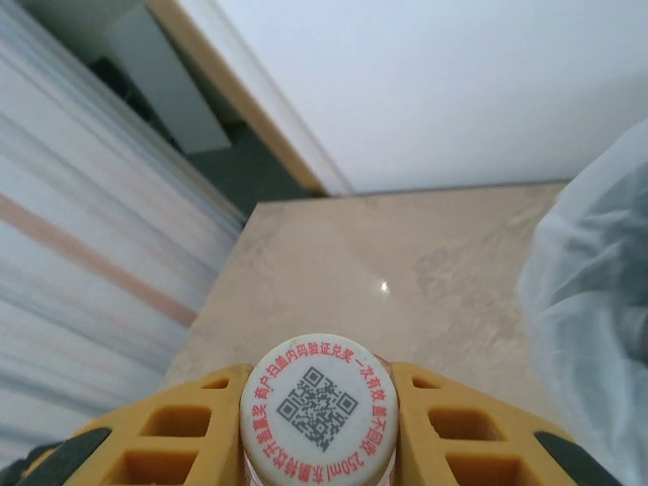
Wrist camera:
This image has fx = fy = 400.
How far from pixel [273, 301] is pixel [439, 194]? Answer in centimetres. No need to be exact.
Going straight from pixel [439, 194] to pixel [273, 301] covers 35 centimetres.
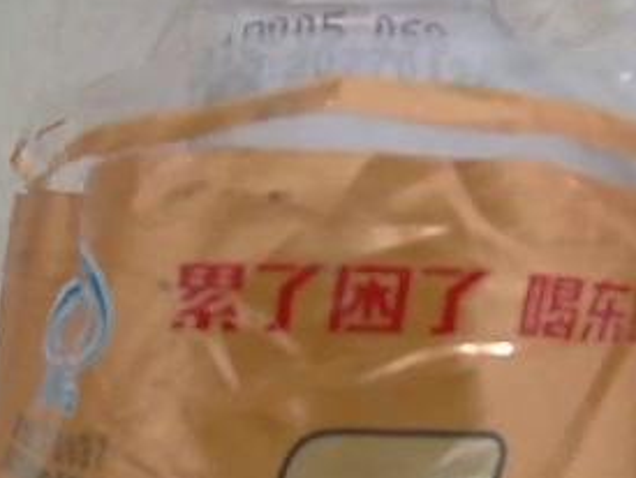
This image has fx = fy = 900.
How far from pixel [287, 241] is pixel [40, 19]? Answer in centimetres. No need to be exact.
Going straight from pixel [40, 19] to pixel [287, 241] covers 21 centimetres.
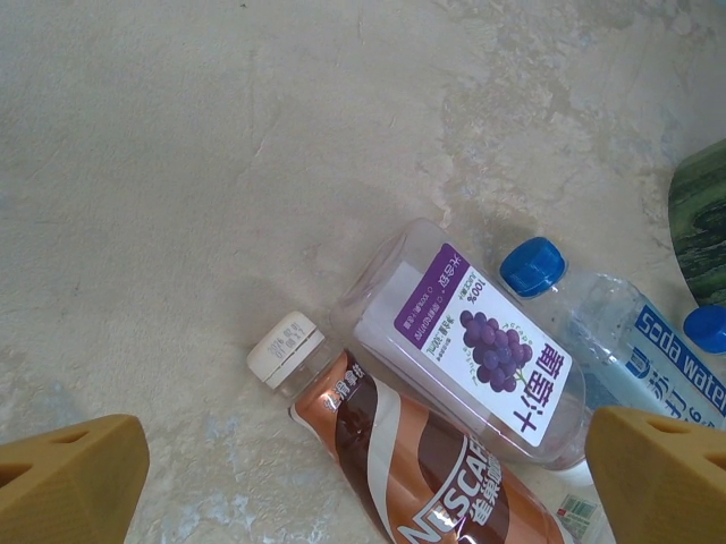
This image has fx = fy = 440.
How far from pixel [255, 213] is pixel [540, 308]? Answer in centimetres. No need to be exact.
Going straight from pixel [540, 308] to pixel [255, 213] covers 16 centimetres.
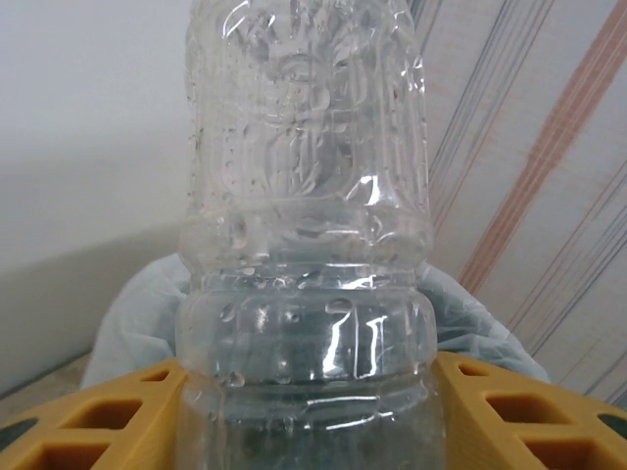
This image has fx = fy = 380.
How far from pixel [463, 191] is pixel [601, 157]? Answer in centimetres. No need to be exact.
Going straight from pixel [601, 157] to pixel [463, 191] covers 15 centimetres.
